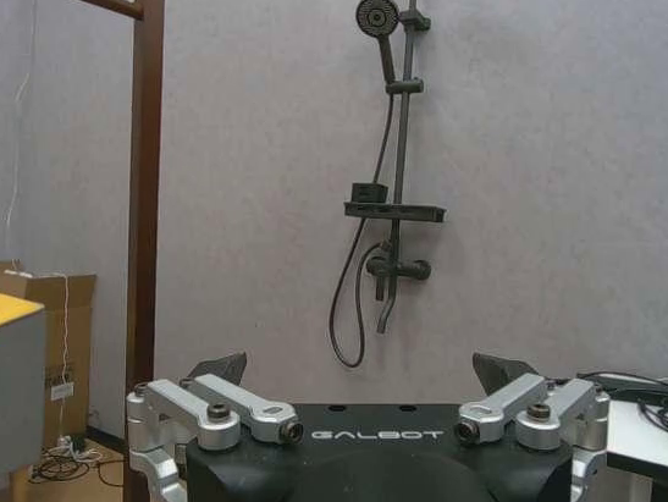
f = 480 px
[request] The surface at (624, 26) and the surface at (228, 64): which is further from the camera? Answer in a sentence.
[reply] Between the surface at (624, 26) and the surface at (228, 64), the one lying at greater depth is the surface at (228, 64).
[request] I want to know how far the surface at (409, 171) is from the camera. Answer in a sentence.
[reply] The camera's distance to the surface at (409, 171) comes out to 1.43 m.
[request] please estimate depth for the surface at (395, 220)
Tell me briefly.
[reply] The depth of the surface at (395, 220) is 1.38 m.
[request] The surface at (657, 116): less than 2 m from camera? Reply YES or NO.
[reply] YES
